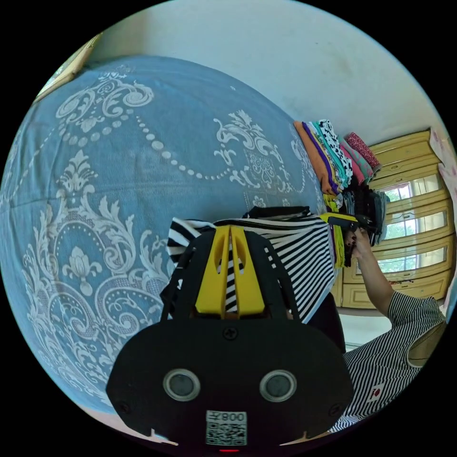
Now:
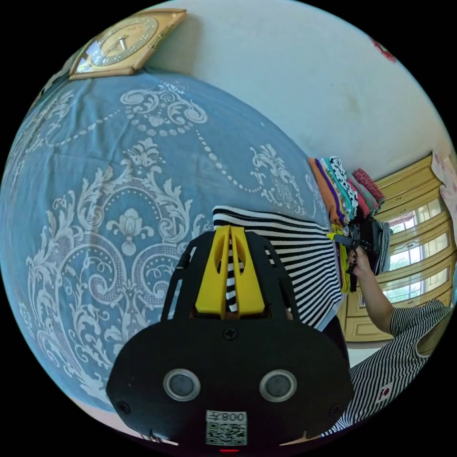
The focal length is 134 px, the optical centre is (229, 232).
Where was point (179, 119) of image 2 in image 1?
[116, 110]
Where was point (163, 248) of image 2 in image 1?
[115, 281]
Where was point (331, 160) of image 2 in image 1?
[321, 123]
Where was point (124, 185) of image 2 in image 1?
[64, 222]
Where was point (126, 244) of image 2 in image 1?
[83, 286]
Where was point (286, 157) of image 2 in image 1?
[265, 123]
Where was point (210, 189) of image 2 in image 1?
[155, 193]
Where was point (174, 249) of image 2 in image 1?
[126, 280]
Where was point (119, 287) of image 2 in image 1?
[93, 324]
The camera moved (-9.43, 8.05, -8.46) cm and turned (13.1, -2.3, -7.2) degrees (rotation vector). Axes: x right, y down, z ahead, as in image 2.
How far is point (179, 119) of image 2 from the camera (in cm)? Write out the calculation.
In image 1: (116, 110)
Lens distortion: too large to triangulate
Depth by eye ≈ 37.7 cm
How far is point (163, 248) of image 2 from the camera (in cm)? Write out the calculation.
In image 1: (115, 281)
Lens distortion: too large to triangulate
Depth by eye ≈ 27.2 cm
